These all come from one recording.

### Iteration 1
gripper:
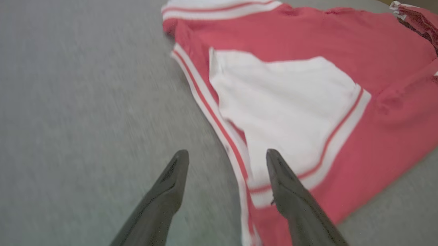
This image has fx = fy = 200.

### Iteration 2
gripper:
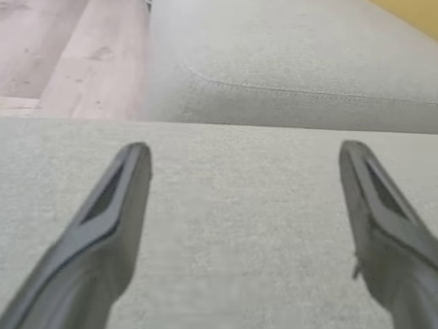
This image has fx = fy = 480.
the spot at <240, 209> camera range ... 28 centimetres
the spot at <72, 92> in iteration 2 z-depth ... 122 centimetres
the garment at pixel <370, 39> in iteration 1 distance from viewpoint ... 26 centimetres
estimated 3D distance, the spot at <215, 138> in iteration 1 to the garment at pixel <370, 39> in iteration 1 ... 28 centimetres
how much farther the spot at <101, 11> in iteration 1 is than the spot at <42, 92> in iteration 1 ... 5 centimetres
